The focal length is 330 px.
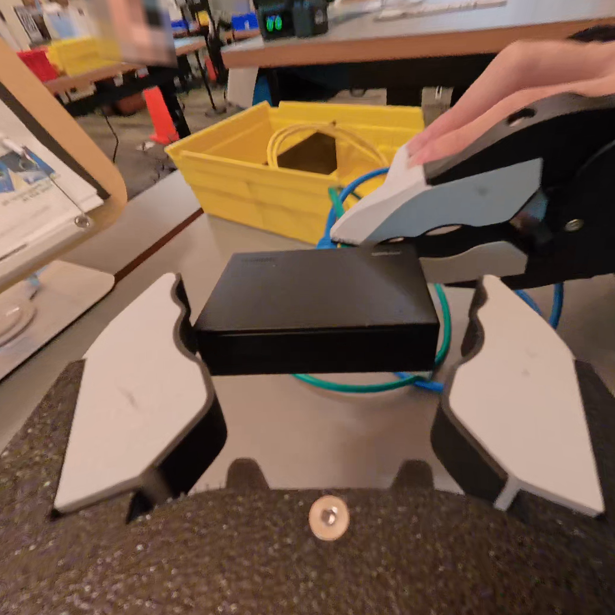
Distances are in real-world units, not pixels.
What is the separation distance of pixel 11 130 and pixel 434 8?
865 mm

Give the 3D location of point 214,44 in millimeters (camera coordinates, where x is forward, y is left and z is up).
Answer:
(3598, 1002, 2956)

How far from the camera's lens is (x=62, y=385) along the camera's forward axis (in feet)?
0.26

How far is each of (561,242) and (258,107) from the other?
0.54 meters

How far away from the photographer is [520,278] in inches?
6.15

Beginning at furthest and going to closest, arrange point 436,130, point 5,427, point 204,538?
point 5,427 → point 436,130 → point 204,538

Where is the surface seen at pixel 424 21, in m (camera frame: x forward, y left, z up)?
(0.582, -0.226, 0.548)

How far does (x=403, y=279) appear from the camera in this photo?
125 mm

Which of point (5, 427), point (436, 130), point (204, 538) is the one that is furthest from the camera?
point (5, 427)

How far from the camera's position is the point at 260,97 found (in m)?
3.13

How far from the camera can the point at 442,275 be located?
161 millimetres

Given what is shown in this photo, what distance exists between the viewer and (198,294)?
1.271ft

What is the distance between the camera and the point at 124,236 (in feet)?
1.69

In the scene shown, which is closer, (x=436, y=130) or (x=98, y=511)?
(x=98, y=511)

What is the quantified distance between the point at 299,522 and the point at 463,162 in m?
0.12

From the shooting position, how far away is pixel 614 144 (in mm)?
98

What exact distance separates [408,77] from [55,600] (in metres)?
0.73

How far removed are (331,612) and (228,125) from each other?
22.70 inches

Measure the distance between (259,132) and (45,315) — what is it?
40.4 cm

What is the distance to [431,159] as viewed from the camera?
0.14 metres

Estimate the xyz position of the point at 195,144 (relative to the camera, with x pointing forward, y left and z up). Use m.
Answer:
(0.476, 0.157, 0.239)

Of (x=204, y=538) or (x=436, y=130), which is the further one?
(x=436, y=130)

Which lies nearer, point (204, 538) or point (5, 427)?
point (204, 538)
